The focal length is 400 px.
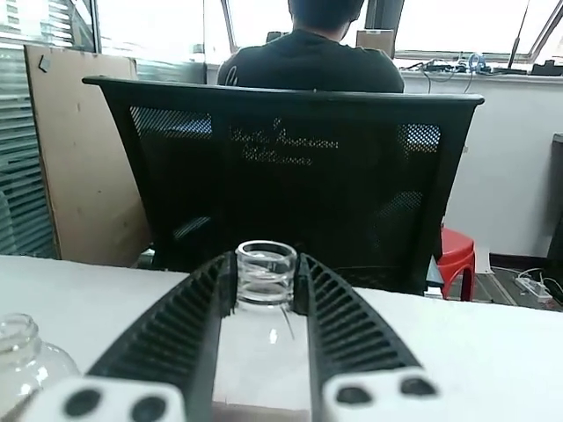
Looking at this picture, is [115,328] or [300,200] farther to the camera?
[300,200]

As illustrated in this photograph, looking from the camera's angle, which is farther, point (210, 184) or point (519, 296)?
point (519, 296)

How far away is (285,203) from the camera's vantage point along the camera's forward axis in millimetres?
614

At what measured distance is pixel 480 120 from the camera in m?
2.048

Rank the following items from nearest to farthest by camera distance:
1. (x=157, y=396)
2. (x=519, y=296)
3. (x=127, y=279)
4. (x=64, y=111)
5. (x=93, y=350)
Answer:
(x=157, y=396) < (x=93, y=350) < (x=127, y=279) < (x=64, y=111) < (x=519, y=296)

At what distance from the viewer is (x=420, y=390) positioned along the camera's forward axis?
0.246 ft

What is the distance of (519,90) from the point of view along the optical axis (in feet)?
6.469

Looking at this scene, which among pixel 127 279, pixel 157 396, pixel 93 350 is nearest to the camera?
pixel 157 396

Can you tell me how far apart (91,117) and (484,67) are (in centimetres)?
184.1

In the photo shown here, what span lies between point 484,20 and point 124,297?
7.315ft

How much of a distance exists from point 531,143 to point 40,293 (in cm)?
221.0

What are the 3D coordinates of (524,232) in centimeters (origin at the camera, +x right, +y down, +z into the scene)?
(126.2, 11.3, 213.8)

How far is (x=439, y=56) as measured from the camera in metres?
2.084

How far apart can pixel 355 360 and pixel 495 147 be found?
2258 mm

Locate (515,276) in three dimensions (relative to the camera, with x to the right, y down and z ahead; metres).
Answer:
(1.223, 0.354, 2.162)

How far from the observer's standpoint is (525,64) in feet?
6.621

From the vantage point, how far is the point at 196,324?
0.327 feet

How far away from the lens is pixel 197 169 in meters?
0.604

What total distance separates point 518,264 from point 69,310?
2.326m

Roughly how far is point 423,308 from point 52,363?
0.383 meters

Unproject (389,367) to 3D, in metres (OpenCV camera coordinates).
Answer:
(0.021, 0.033, 0.084)

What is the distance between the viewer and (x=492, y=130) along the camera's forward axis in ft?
6.697

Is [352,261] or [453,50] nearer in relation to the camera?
[352,261]
